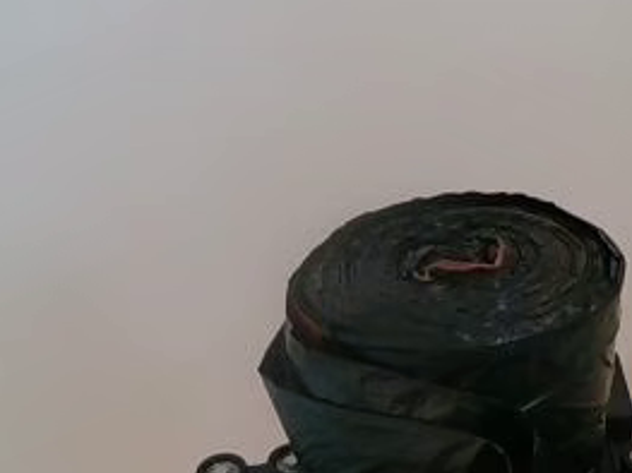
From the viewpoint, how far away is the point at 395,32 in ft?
1.403

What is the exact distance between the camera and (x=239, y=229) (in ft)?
1.361

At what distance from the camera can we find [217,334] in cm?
41.7

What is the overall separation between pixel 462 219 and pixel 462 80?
305mm

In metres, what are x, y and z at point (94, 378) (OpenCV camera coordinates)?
(-0.089, 0.059, 0.397)

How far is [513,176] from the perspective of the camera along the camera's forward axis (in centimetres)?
46.7

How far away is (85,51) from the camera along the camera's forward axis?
375 mm

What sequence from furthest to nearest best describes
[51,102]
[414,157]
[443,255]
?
1. [414,157]
2. [51,102]
3. [443,255]

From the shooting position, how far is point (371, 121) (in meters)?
0.432

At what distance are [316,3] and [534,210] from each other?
0.277 m

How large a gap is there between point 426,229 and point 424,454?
0.037 metres

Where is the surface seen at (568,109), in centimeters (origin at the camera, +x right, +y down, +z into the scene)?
(12.8, -6.5, 47.2)

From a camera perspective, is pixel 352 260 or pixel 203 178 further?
pixel 203 178

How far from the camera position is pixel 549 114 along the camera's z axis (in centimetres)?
46.9

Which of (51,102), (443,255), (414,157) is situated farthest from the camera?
(414,157)

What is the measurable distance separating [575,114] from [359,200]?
12.7cm

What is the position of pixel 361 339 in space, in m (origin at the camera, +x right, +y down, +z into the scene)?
(0.007, 0.015, 0.135)

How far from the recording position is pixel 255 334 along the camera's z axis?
424 millimetres

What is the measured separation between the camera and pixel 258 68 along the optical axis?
1.331ft

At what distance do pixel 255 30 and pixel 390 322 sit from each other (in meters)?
0.284

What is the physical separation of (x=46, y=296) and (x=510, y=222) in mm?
272

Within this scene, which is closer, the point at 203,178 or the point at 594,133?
the point at 203,178

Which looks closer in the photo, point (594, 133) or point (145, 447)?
point (145, 447)
